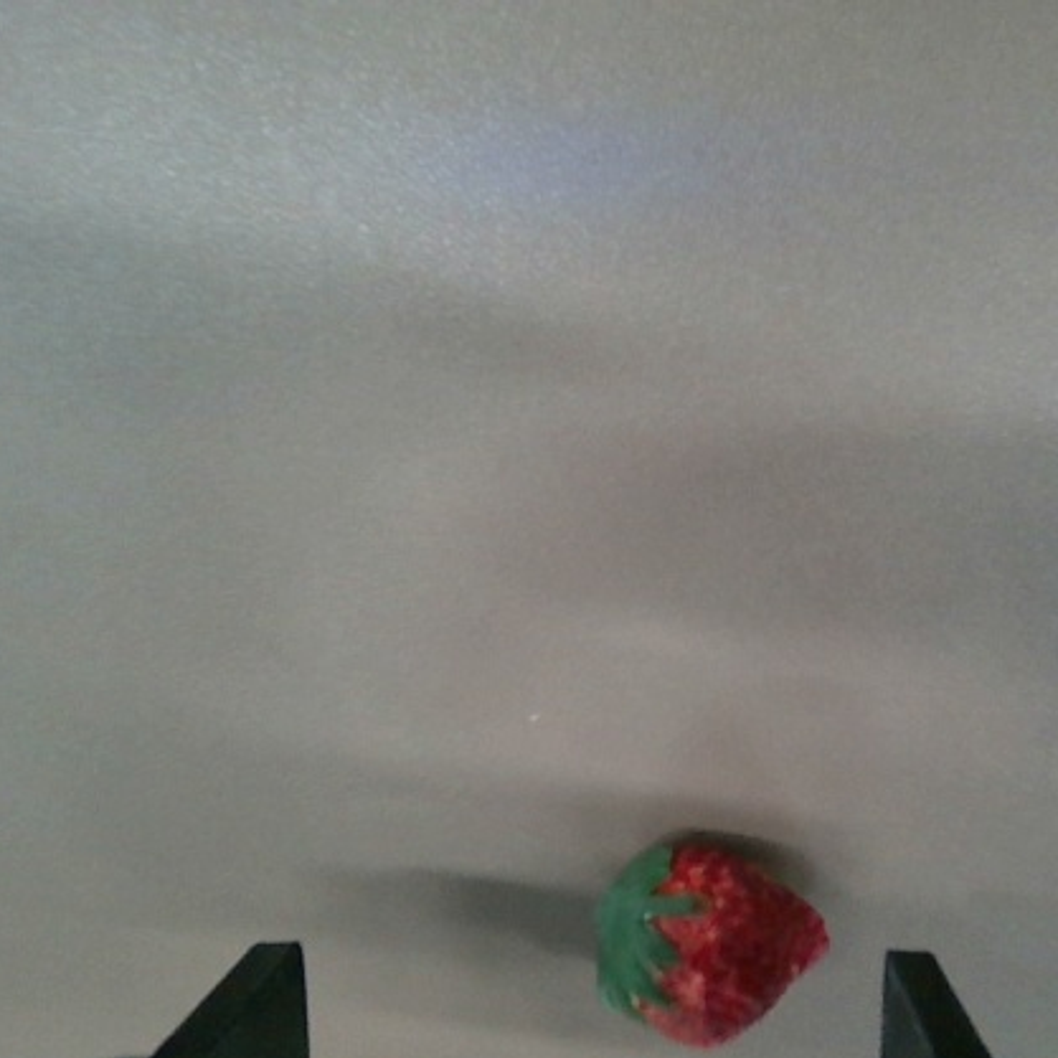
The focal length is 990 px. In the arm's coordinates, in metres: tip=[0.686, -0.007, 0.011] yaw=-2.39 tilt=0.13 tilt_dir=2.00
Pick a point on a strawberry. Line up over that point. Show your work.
Strawberry: at (704, 940)
Spot straight below the gripper: (604, 970)
Error right in the image: about 0.017 m
Error up in the image: about 0.013 m
Image right, in the arm's axes = (cos(yaw), sin(yaw)) = (cos(-2.39), sin(-2.39)) = (-0.731, -0.683)
Image up, in the arm's axes = (-sin(yaw), cos(yaw)) = (0.683, -0.731)
Move = error right * image right + error up * image up = 0.017 * (-0.731, -0.683) + 0.013 * (0.683, -0.731) = (-0.004, -0.021) m
Goal = tip + move = (0.686, -0.007) + (-0.004, -0.021) = (0.682, -0.028) m
Length of the move = sqrt((-0.004)^2 + (-0.021)^2) = 0.021 m
Lined up before the move (within 0.02 m)? 0.021 >= 0.02, so no
